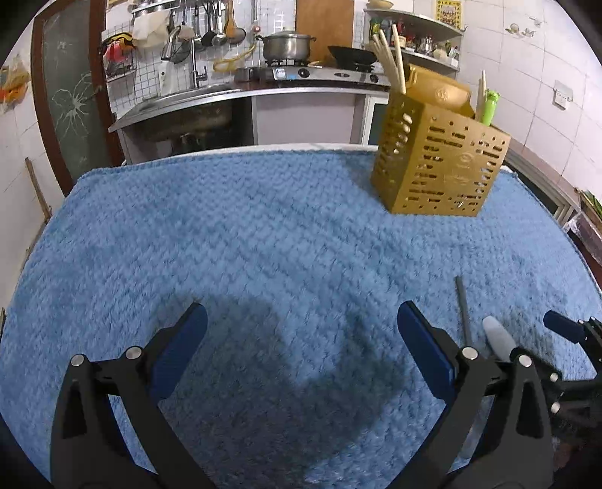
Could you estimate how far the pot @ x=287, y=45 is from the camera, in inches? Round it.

Approximately 33 in

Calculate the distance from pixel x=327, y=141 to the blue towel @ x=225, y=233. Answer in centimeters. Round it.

Approximately 111 cm

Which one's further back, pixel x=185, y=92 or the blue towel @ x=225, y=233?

Pixel x=185, y=92

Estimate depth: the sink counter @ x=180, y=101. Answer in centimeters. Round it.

Approximately 73 cm

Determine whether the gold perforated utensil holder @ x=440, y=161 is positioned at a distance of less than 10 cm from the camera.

No

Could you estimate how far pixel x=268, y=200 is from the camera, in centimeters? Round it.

Approximately 25 cm

